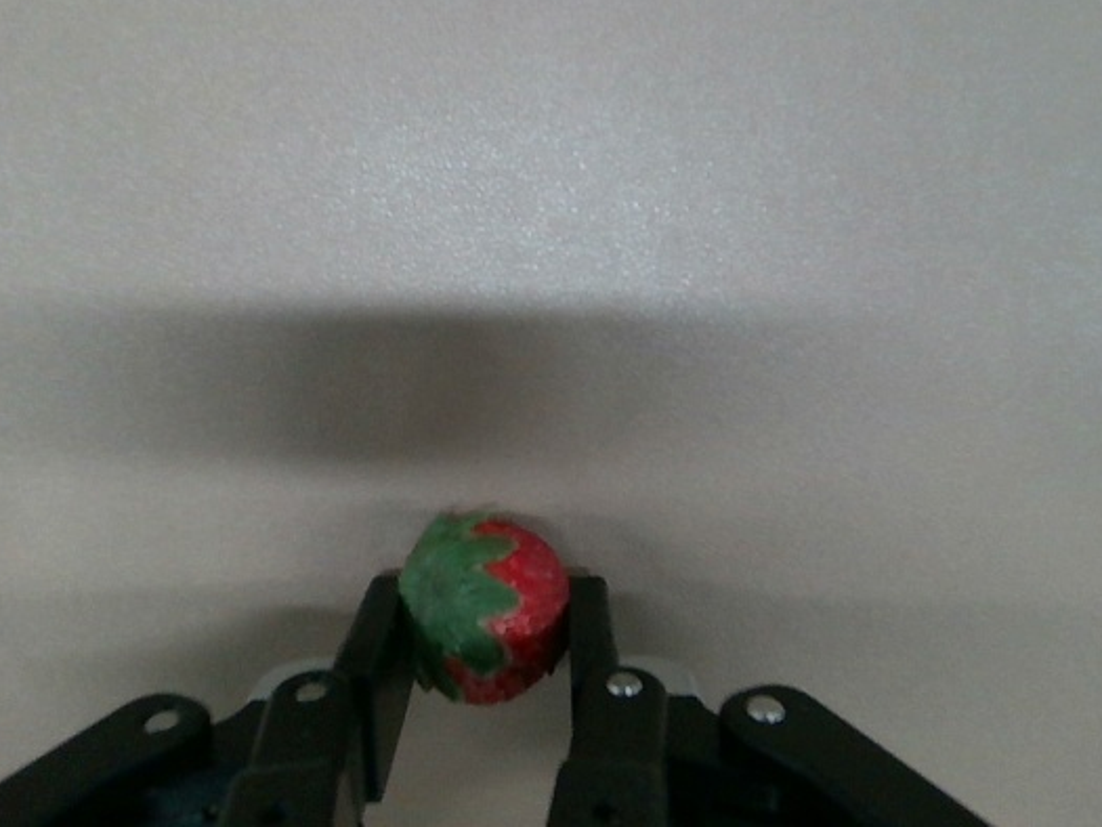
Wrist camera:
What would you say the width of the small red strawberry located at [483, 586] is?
About 27 mm.

